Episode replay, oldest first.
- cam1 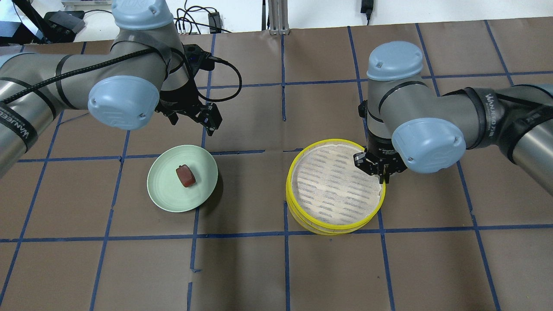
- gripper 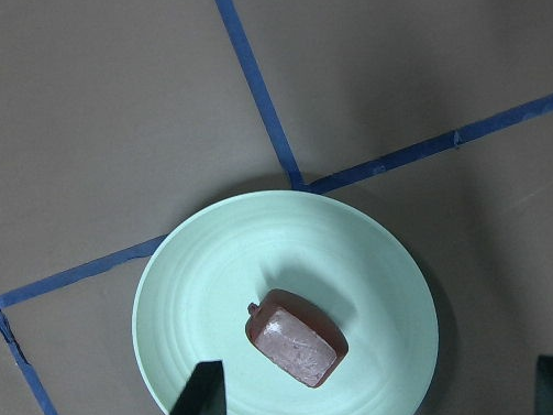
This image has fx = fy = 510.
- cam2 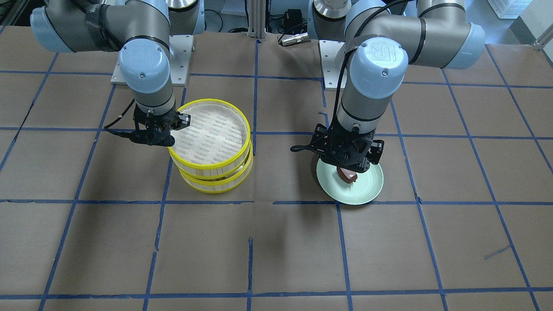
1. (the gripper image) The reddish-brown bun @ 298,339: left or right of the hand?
Left
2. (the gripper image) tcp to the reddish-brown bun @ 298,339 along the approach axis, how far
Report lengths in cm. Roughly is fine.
14 cm
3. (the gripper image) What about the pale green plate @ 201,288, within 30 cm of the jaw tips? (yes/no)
Yes
